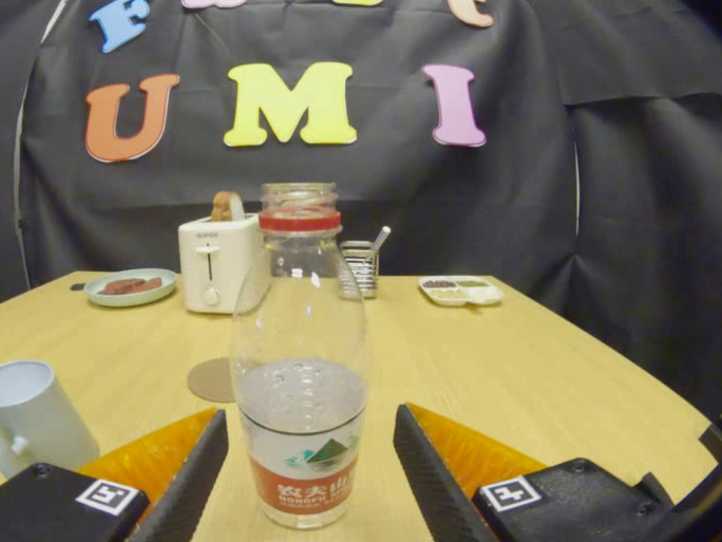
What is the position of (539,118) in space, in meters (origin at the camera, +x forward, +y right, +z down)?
(0.826, 0.544, -0.505)

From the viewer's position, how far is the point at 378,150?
804 millimetres

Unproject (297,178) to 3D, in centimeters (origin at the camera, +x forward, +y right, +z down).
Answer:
(79.9, -14.8, -25.9)

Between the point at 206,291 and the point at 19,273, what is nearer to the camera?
the point at 206,291

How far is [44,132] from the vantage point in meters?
0.691

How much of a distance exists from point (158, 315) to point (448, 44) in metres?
1.076

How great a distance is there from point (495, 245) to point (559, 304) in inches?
12.56

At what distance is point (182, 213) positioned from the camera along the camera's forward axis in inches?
30.75

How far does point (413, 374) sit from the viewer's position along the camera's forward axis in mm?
362

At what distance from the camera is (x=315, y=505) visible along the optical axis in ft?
0.479

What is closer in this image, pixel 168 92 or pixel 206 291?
pixel 206 291

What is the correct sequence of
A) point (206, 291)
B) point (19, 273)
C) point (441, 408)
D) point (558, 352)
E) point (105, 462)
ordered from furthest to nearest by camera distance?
1. point (19, 273)
2. point (206, 291)
3. point (558, 352)
4. point (441, 408)
5. point (105, 462)

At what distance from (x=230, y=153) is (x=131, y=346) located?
1.990 ft

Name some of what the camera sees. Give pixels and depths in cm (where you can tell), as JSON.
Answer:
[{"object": "white toaster", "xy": [219, 260], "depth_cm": 48.6}, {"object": "small wire holder", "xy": [364, 266]}, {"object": "round coaster", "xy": [212, 379], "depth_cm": 32.4}, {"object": "white mug", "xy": [32, 416], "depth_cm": 12.5}, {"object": "divided dish", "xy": [461, 291], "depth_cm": 60.8}, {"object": "plastic water bottle", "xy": [301, 386]}]

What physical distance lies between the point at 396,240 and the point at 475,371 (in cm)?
52.9

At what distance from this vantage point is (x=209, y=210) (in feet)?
2.582

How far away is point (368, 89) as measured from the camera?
2.592ft

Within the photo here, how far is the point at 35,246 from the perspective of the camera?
75.2cm
